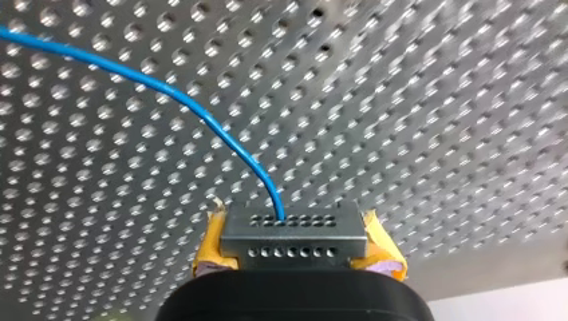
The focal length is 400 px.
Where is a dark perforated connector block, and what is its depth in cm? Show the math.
Pixel: (314, 241)
Edge pixels: (221, 237), (364, 235)
Apparent size = √((364 − 221)² + (237 − 235)²) = 143 px
Physical size ≈ 4.0 cm
Depth = focal length × physical size / apparent size = 400 × 4.0 / 143 = 11.2 cm
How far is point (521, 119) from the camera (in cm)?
26.2
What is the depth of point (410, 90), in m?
0.249
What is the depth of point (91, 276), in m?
0.351
